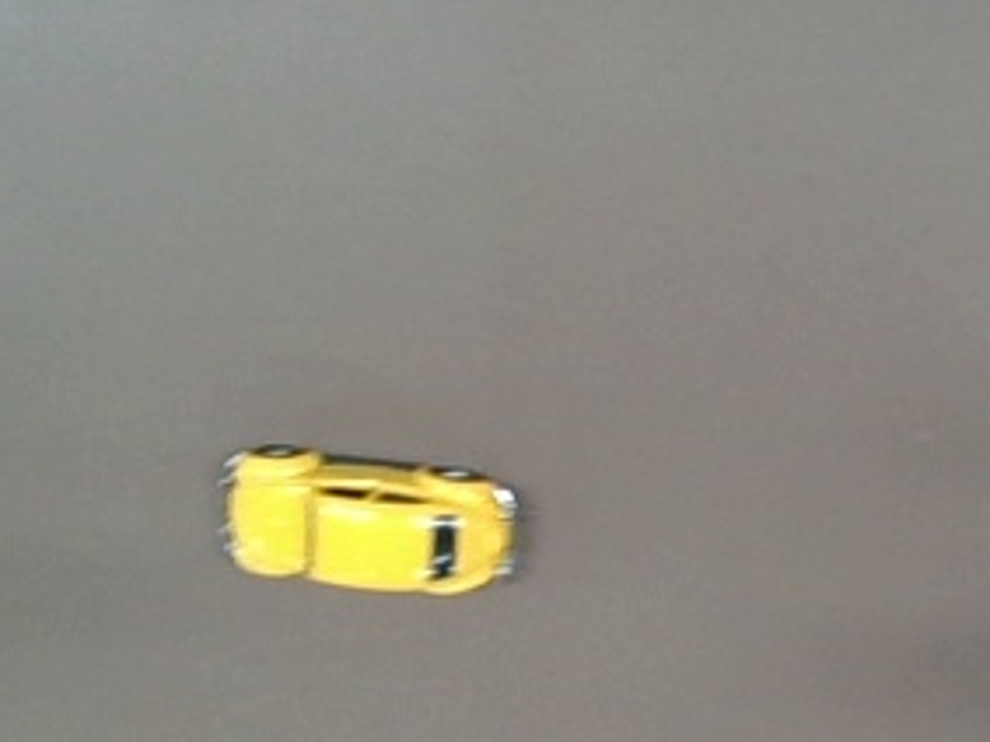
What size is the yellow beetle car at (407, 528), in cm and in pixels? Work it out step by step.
Physical size ≈ 11.1 cm
Edges: (225, 505), (516, 543)
Apparent size = sqrt((516 - 225)^2 + (543 - 505)^2) = 293 px
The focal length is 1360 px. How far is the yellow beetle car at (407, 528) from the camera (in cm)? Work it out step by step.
Depth = focal length * physical size / apparent size = 1360 * 11.1 / 293 = 51.5 cm
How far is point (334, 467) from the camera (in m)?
0.517
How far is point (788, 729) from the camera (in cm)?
55.5
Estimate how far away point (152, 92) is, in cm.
48.5
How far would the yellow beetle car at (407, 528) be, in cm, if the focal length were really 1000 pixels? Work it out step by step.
Depth = focal length * physical size / apparent size = 1000 * 11.1 / 293 = 37.9 cm
